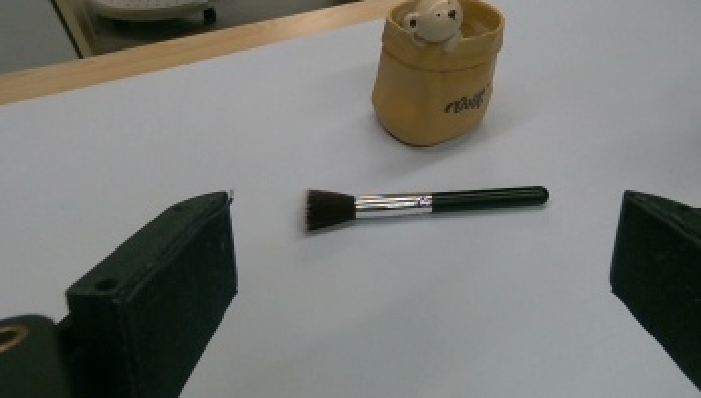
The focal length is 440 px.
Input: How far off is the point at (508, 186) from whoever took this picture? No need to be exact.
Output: 11 in
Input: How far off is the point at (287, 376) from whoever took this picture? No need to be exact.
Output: 8 in
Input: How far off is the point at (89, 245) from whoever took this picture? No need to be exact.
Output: 10 in
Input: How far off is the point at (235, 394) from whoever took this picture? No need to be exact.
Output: 7 in
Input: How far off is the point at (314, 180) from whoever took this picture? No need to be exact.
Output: 11 in
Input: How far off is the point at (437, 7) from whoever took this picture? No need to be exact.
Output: 9 in
